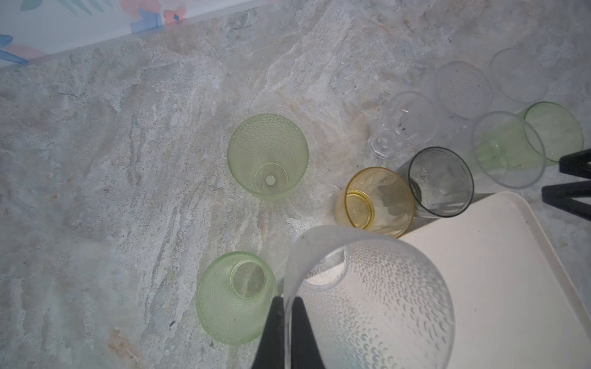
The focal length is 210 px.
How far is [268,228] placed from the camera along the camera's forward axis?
0.923 ft

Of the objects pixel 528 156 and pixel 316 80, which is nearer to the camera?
pixel 528 156

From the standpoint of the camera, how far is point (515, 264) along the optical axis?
0.939 ft

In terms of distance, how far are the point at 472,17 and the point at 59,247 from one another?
72.7cm

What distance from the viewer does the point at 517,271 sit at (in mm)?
285

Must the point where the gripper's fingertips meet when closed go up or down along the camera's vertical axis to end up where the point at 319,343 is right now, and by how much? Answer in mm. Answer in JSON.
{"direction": "down", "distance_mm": 38}

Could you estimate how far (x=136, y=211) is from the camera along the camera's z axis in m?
0.276

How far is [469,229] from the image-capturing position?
29.2cm

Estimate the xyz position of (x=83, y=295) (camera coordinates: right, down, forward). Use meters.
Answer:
(-0.253, 0.122, 0.253)

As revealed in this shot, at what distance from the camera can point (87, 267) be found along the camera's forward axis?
0.259 meters

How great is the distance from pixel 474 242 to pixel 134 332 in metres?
0.455

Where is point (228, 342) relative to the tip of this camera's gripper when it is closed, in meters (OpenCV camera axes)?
(-0.054, 0.075, 0.088)

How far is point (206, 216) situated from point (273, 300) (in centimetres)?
21.7

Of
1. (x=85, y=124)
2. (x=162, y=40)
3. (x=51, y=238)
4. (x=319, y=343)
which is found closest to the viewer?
(x=319, y=343)

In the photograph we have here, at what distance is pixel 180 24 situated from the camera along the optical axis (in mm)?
339

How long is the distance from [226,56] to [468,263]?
0.455 meters

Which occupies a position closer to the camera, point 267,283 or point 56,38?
point 267,283

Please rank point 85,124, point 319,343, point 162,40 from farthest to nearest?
1. point 162,40
2. point 85,124
3. point 319,343

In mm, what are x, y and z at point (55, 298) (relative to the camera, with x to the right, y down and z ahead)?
(-285, 124, 250)

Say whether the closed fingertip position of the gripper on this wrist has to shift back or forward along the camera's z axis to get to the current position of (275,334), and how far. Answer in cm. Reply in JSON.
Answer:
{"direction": "back", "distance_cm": 2.4}

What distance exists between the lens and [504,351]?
0.264m

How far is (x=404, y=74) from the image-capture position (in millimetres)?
343

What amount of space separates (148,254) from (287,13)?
41.0 cm

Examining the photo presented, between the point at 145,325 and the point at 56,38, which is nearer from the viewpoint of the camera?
the point at 145,325

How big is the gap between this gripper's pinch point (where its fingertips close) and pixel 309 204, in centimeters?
20.0

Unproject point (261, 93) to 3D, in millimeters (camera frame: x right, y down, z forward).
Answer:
(-46, -138, 321)

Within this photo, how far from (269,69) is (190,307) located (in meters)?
0.336
